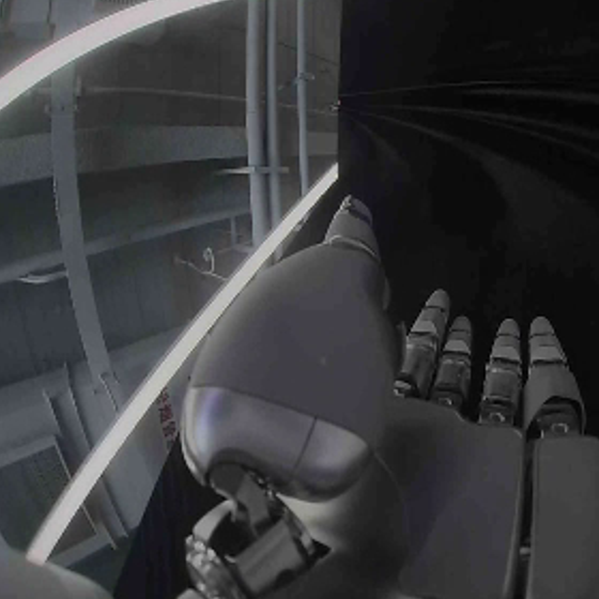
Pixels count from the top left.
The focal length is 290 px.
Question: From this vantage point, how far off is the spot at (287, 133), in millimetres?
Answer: 2312 mm

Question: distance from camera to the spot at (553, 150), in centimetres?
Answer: 55.0 cm

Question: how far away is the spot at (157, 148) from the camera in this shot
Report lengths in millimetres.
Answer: 1810 mm

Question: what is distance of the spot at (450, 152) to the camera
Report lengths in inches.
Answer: 31.2 in

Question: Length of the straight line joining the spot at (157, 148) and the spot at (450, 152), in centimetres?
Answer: 184.5 cm

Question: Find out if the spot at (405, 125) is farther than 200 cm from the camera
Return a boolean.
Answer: false

